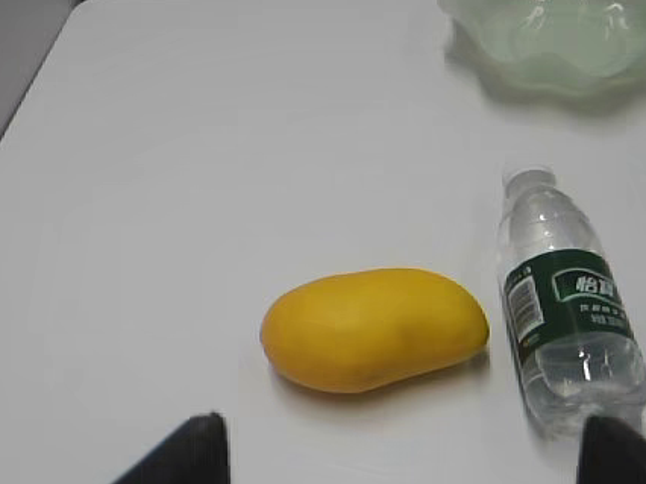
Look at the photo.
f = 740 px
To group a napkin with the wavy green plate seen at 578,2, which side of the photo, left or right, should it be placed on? right
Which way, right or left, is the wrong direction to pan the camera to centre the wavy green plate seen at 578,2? left
